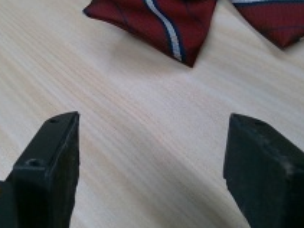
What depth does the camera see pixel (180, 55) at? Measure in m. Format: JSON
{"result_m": 0.156}
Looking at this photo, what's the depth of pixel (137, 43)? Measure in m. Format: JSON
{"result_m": 0.172}
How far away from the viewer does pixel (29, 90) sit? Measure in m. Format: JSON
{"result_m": 0.170}
